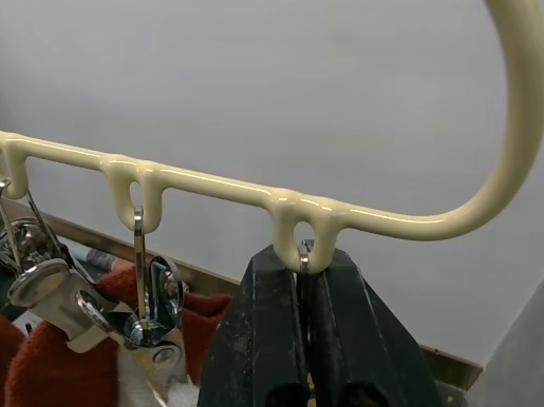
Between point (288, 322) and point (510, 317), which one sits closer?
point (288, 322)

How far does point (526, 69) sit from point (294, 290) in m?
0.05

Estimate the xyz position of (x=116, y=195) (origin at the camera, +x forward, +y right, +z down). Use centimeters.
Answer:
(9.2, -3.5, -0.2)

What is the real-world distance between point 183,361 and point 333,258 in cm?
5.2

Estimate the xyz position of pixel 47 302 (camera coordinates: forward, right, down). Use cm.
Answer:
(9.4, -5.3, 2.3)

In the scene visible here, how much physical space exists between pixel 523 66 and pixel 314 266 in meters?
0.05

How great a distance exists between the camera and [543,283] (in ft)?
2.67

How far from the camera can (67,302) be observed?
0.10 meters

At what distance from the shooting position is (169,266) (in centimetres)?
10.8

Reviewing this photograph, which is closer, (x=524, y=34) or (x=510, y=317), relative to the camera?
(x=524, y=34)

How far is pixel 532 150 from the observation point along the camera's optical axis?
0.228 ft

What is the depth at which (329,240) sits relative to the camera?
0.08 m

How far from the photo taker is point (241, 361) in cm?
6.2

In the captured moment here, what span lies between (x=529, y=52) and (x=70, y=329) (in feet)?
0.36

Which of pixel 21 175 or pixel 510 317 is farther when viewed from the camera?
pixel 510 317

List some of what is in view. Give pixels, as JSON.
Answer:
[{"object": "hanger", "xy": [240, 187]}]

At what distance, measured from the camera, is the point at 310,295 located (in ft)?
0.26

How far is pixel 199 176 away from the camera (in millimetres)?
86
